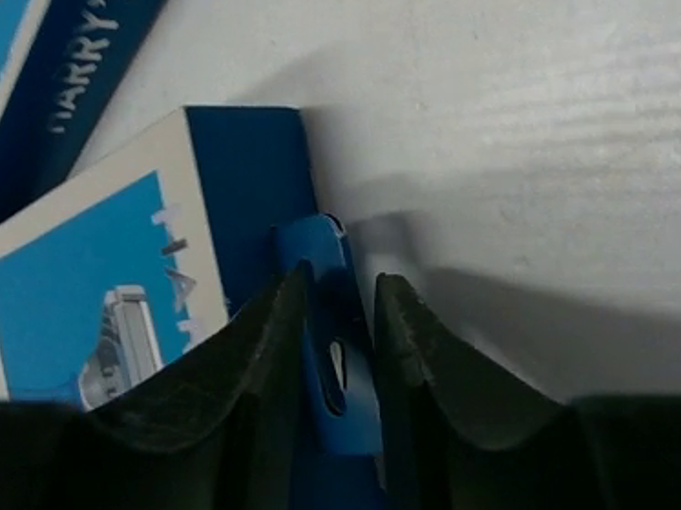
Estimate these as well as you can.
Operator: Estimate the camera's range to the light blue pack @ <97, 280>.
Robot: 19.2 centimetres
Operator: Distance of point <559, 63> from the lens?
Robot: 12.9 centimetres
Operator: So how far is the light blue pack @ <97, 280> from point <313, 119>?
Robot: 7.2 centimetres
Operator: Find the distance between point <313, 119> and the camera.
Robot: 17.8 centimetres
